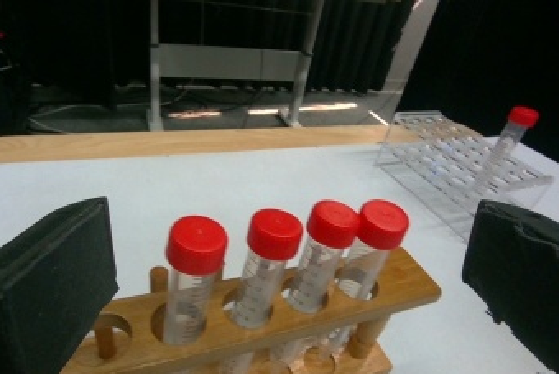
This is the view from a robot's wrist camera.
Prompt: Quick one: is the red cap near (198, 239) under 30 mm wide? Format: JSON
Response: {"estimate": true}

